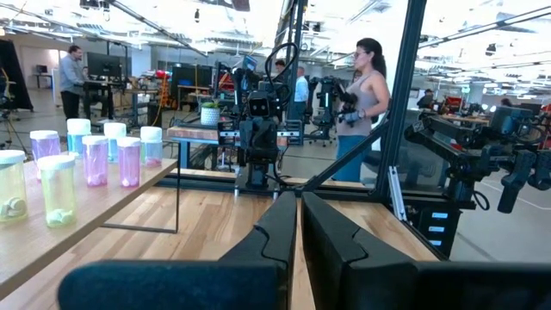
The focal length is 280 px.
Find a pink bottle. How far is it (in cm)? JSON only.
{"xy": [129, 143], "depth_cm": 34.0}
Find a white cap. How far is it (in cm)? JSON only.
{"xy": [58, 162], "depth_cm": 24.8}
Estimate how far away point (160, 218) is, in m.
0.58
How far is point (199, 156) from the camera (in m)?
2.31
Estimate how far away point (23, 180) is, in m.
0.26
